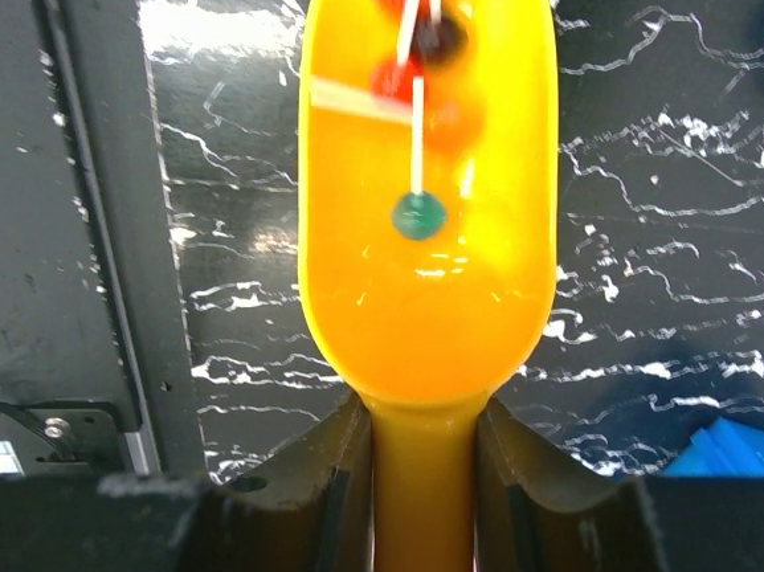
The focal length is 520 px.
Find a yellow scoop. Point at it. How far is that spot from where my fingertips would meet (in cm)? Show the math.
Where the fingertips would meet: pixel (422, 380), depth ~ 14.9 cm
Yellow scoop: pixel (430, 245), depth ~ 11.9 cm
Forward = object depth - fingertip depth = 11.9 - 14.9 = -3.0 cm
Right of the fingertips ~ 0.2 cm
Down from the fingertips ~ -3.5 cm
Straight-line distance = sqrt(forward**2 + right**2 + down**2) = sqrt((-3.0)**2 + 0.2**2 + (-3.5)**2) = 4.6 cm
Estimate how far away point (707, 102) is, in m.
0.300
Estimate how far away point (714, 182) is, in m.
0.331
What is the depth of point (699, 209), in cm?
34.1
